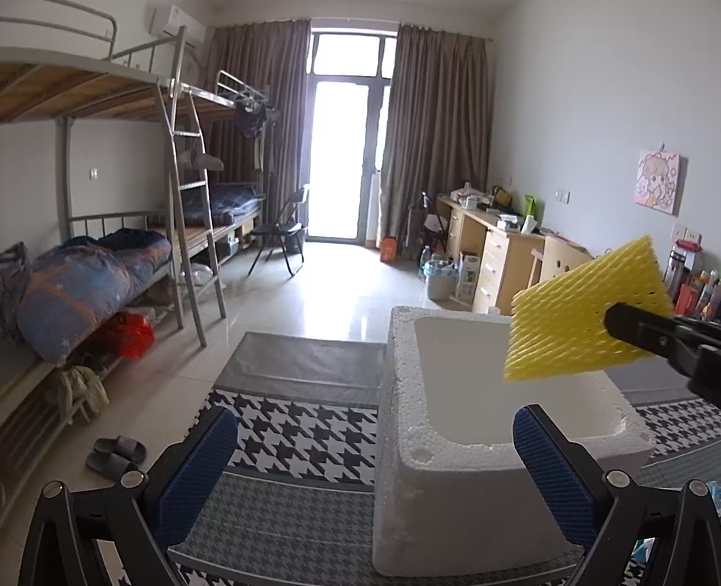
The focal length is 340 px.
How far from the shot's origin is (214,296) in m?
2.35

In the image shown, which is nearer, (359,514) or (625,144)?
(359,514)

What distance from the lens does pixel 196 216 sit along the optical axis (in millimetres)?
2563

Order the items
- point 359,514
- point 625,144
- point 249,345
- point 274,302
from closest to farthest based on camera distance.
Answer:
point 359,514 → point 249,345 → point 625,144 → point 274,302

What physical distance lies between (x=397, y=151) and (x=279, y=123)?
52.12 inches

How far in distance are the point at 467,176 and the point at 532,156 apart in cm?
111.6

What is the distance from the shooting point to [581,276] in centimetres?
17.1

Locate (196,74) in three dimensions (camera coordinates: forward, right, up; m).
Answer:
(2.942, -1.914, 2.558)

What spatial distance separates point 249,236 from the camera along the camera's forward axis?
3273 millimetres

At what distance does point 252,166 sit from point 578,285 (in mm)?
3735

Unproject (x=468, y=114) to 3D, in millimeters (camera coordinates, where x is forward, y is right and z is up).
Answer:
(3246, 1178, 2014)

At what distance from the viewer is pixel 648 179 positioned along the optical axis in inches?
44.41

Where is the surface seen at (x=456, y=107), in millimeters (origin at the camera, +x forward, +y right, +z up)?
(3225, 1044, 2087)

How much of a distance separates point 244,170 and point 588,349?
3.85 m

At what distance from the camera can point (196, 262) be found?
2.50m

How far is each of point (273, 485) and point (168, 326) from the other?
1.98 meters

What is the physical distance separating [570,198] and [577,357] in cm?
226.9

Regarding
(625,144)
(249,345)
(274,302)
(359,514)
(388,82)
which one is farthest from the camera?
(388,82)

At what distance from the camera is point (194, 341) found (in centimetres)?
177.7

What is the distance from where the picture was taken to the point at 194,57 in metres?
2.72

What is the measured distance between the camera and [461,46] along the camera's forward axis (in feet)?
9.63

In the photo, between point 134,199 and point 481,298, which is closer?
point 481,298

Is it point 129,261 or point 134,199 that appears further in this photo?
point 134,199
